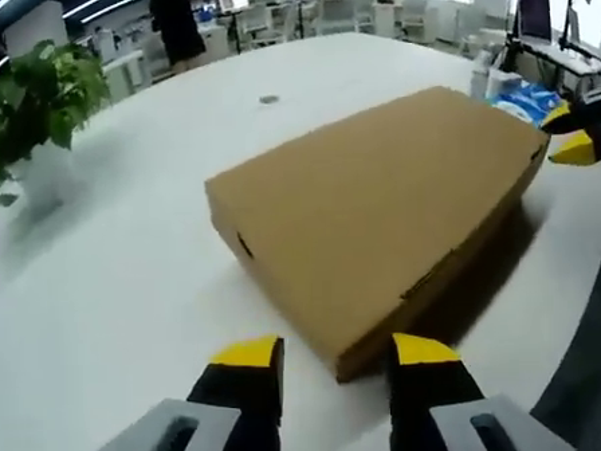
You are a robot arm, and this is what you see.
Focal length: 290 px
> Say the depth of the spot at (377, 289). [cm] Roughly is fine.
13 cm
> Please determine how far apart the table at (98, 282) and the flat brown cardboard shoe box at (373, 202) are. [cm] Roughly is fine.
31 cm
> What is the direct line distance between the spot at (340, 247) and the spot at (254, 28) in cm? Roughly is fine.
533 cm
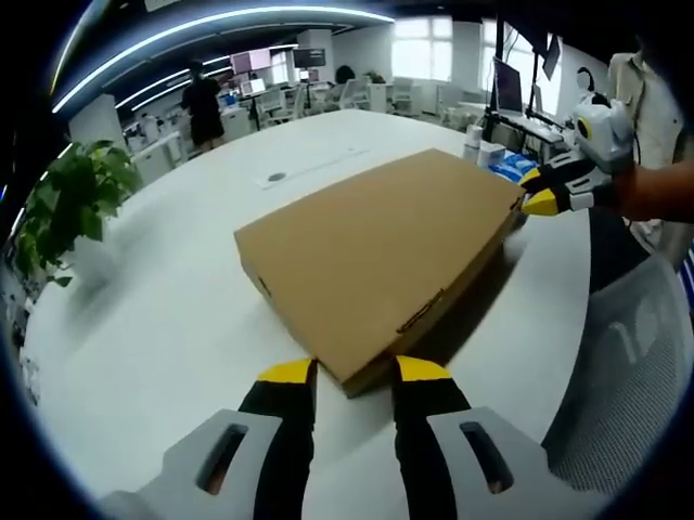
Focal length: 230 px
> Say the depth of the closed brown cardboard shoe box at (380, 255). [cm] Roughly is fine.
15 cm
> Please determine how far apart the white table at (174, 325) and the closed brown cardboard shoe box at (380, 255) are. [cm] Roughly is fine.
27 cm
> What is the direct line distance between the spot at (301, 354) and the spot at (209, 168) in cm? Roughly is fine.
67 cm
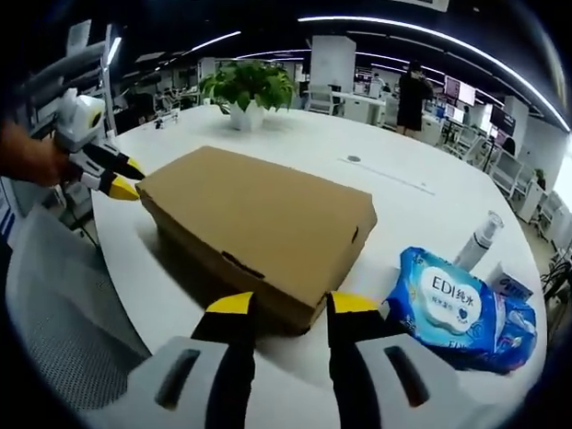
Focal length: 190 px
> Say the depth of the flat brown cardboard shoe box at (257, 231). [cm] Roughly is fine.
16 cm
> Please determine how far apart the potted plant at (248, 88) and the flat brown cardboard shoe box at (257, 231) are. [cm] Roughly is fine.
63 cm
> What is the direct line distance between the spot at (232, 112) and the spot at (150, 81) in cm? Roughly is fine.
635 cm
